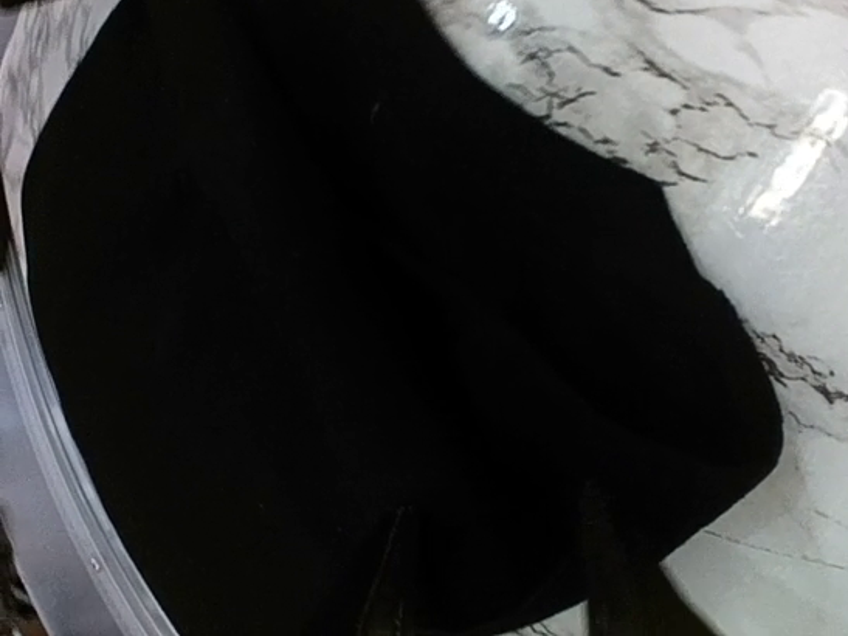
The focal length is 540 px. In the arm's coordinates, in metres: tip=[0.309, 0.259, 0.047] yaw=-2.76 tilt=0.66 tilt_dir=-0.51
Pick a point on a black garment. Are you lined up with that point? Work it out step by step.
Black garment: pixel (310, 278)
Spot straight below the gripper: (543, 479)
Offset right in the image ≈ -0.066 m
Offset up in the image ≈ 0.050 m
Image right, in the arm's axes = (cos(yaw), sin(yaw)) = (cos(-2.76), sin(-2.76)) = (-0.928, -0.372)
Image up, in the arm's axes = (-sin(yaw), cos(yaw)) = (0.372, -0.928)
Move = offset right × image right + offset up × image up = -0.066 × (-0.928, -0.372) + 0.050 × (0.372, -0.928) = (0.080, -0.022) m
Goal = tip + move = (0.309, 0.259) + (0.080, -0.022) = (0.389, 0.237) m
Distance to move = √(0.080² + (-0.022)²) = 0.083 m
Lined up (within 0.02 m)? 0.083 ≥ 0.02, so no
